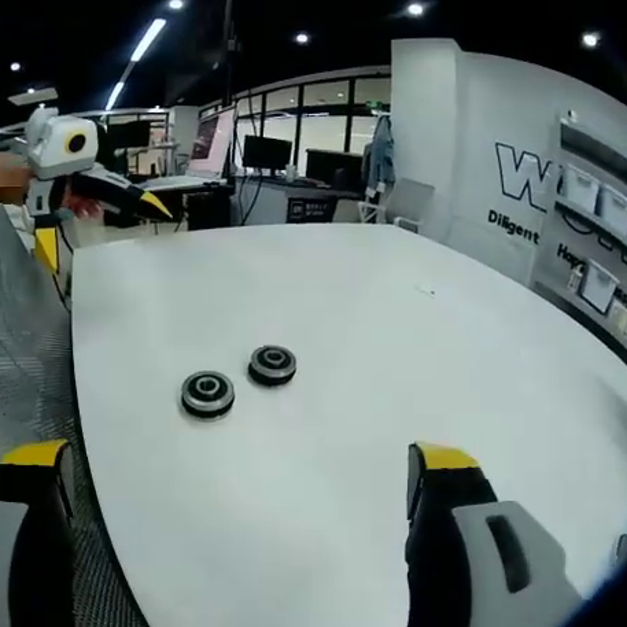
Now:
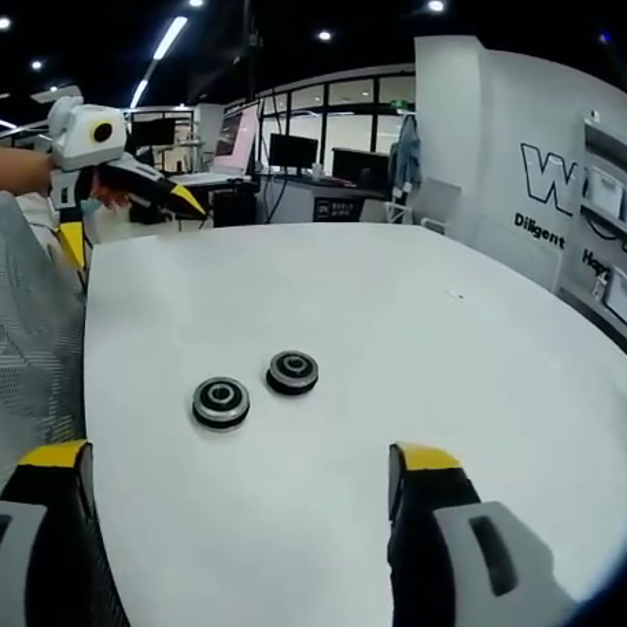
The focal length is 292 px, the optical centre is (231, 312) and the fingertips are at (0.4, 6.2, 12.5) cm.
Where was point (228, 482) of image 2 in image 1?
[218, 468]
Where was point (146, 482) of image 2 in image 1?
[141, 471]
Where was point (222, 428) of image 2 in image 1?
[209, 418]
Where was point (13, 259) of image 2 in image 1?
out of view
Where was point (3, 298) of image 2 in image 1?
out of view
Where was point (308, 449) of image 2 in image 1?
[291, 436]
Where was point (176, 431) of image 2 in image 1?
[166, 422]
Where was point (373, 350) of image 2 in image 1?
[349, 344]
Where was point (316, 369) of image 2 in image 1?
[294, 362]
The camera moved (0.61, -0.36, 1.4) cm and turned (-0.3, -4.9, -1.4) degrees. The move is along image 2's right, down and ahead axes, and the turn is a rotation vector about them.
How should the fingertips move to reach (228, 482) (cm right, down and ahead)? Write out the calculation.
Same point in image 1: (218, 468)
Lens distortion: too large to triangulate
Depth ≈ 16.6 cm
Right of the camera ≈ -0.2 cm
Down from the camera ≈ 11.0 cm
From the fingertips = (right, down, depth) - fingertips = (-0.2, 11.0, 16.6) - (0.4, 6.2, 12.5) = (-0.6, 4.8, 4.1) cm
Is that point where the fingertips would close? no
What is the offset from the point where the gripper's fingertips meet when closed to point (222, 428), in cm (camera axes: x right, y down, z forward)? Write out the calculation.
Same point in image 1: (209, 418)
Lens distortion: too large to triangulate
Depth ≈ 20.3 cm
Right of the camera ≈ -0.6 cm
Down from the camera ≈ 8.6 cm
From the fingertips = (right, down, depth) - fingertips = (-0.6, 8.6, 20.3) - (0.4, 6.2, 12.5) = (-1.0, 2.4, 7.8) cm
Is that point where the fingertips would close? no
